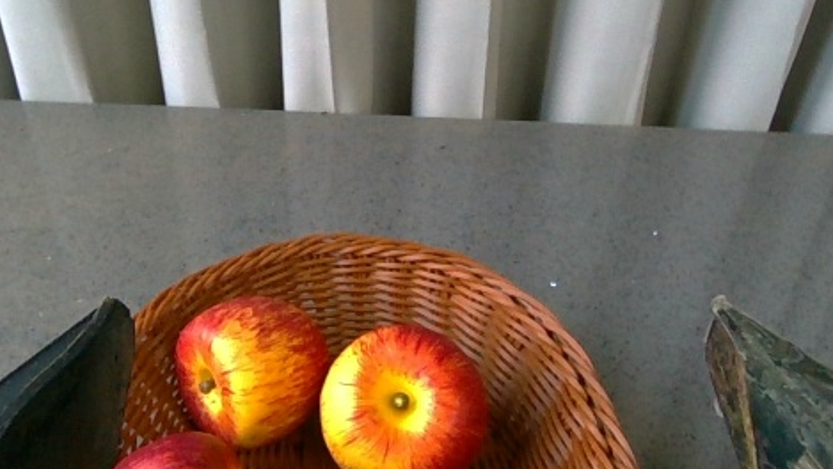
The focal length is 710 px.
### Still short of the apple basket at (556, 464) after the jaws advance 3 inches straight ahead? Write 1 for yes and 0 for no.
1

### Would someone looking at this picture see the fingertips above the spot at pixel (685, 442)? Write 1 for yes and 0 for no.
1

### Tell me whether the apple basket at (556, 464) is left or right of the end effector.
Right

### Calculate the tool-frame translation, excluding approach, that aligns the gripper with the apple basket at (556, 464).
Right: 3.2 inches, then down: 7.5 inches

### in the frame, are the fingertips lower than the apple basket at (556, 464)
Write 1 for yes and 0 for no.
0

